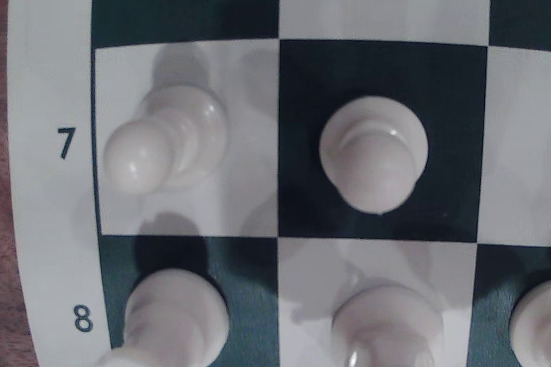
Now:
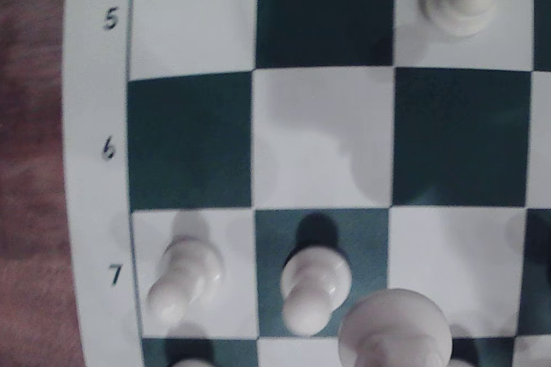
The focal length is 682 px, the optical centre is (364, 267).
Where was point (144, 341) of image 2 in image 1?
[103, 240]
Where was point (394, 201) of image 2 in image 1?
[492, 39]
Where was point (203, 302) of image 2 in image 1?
[195, 176]
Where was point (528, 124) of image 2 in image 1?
out of view
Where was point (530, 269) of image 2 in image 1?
out of view
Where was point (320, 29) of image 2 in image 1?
out of view
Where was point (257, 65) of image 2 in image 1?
out of view
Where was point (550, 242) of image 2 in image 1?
out of view
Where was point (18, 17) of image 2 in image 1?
out of view
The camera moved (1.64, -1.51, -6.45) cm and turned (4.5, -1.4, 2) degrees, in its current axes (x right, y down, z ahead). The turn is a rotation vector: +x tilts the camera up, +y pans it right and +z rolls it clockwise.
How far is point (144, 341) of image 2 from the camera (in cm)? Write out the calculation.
Match in image 1: (103, 240)
Lens distortion: too large to triangulate
Depth ≈ 19.1 cm
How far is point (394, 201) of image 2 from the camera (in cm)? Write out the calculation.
Match in image 1: (492, 39)
Lens distortion: too large to triangulate
Depth ≈ 17.7 cm
